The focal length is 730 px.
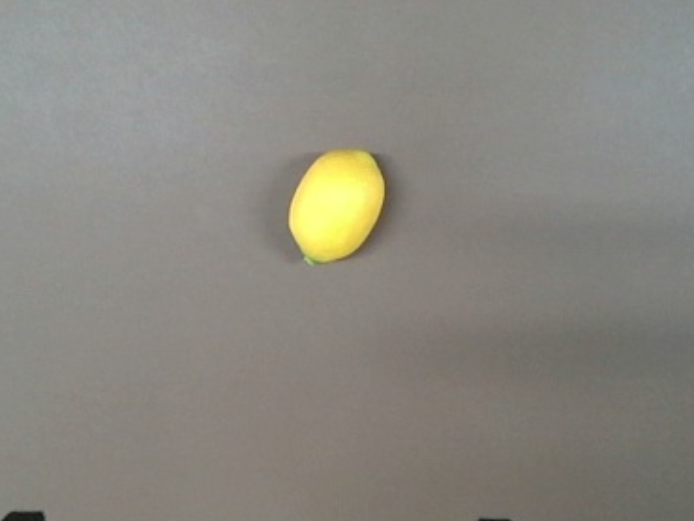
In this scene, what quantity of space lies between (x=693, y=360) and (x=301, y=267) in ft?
1.068

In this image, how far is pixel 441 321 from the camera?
23.18 inches

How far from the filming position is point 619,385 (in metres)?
0.600

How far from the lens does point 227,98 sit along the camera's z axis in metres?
0.558

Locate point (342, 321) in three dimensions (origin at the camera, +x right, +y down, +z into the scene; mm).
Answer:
(-4, 49, 587)

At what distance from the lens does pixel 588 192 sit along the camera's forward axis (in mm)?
575

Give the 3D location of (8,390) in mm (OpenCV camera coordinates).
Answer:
(-284, 109, 590)

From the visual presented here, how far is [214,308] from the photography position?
1.913 ft

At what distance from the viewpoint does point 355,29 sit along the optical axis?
1.813 ft

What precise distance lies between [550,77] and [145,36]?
1.014ft

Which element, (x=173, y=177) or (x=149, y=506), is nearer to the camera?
(x=173, y=177)

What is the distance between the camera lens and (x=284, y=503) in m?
0.610

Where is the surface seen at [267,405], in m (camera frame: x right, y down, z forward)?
(-0.066, 0.120, 0.596)

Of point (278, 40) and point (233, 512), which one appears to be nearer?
point (278, 40)

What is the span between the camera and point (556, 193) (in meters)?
0.575

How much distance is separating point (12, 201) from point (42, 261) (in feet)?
0.173

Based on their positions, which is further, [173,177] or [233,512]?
[233,512]

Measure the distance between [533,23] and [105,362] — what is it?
42.9 centimetres

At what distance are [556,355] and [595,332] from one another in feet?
0.117

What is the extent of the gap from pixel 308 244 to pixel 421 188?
0.106 m

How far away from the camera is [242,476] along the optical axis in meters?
0.606
